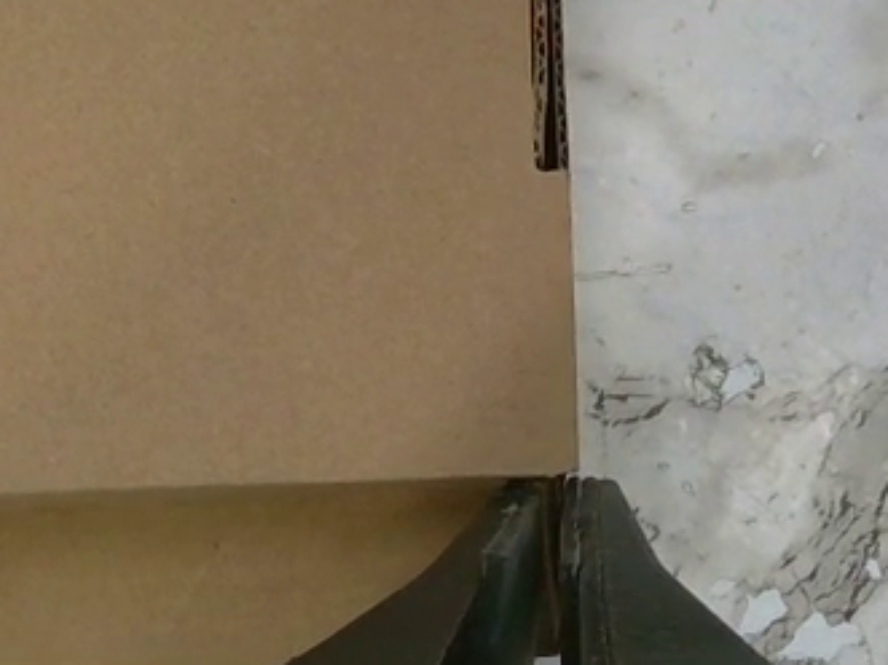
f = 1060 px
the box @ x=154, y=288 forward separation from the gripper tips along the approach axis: 1.0 centimetres
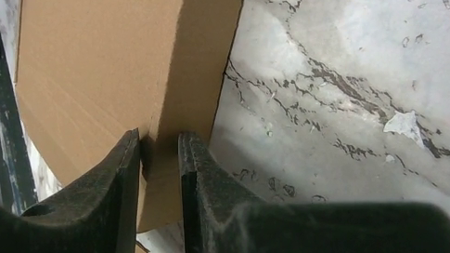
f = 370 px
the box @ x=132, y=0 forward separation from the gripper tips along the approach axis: 4.8 centimetres
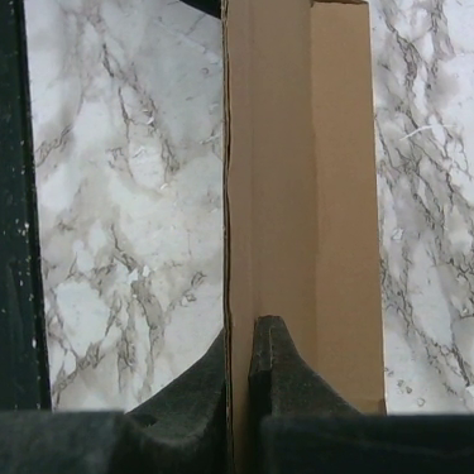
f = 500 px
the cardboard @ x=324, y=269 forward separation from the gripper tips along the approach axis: 5.4 centimetres
